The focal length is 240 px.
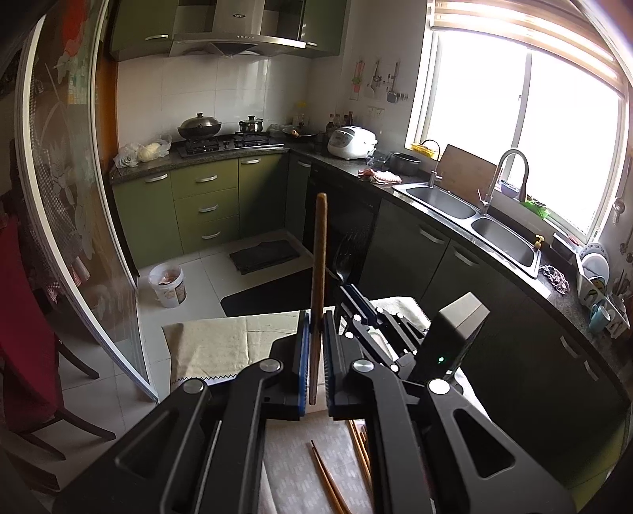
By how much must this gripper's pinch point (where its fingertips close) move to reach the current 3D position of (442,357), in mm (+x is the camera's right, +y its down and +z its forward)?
(87, 32, 9)

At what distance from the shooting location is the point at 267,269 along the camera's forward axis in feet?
5.73

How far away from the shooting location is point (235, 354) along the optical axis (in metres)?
0.45

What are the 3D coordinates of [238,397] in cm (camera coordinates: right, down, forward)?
(-2.2, 4.0, 6.0)

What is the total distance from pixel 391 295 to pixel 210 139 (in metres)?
1.63

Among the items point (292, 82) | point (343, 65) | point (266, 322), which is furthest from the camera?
point (292, 82)

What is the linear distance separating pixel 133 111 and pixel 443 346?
2135 mm

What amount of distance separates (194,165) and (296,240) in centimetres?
101.7

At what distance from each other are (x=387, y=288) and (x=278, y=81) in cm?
194.3

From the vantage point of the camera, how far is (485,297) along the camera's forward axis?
798 millimetres

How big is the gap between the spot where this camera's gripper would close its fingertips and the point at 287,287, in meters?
1.51

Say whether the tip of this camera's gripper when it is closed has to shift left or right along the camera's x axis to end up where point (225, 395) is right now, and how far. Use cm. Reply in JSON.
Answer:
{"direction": "left", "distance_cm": 2.9}

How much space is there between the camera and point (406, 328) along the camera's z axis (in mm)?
249

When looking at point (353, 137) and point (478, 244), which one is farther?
point (353, 137)

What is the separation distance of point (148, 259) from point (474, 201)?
216.9cm

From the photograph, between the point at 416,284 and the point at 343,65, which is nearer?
the point at 416,284

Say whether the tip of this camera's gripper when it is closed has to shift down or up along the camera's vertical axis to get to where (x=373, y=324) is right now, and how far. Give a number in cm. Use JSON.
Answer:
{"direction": "down", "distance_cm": 3.3}

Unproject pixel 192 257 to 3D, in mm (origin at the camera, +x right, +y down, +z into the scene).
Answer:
(-938, -14, 1704)

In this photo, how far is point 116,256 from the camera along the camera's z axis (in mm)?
1076

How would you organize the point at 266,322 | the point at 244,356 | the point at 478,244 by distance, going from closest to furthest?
the point at 244,356
the point at 266,322
the point at 478,244

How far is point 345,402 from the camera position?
2.52 inches

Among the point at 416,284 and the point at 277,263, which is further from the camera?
the point at 277,263

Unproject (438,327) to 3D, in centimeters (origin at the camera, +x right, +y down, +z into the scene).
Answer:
(8.2, 4.5, 14.2)

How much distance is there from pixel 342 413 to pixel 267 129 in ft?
7.59

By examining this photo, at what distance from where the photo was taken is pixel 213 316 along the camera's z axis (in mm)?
1354

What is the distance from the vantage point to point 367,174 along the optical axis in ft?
3.77

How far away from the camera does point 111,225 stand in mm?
1023
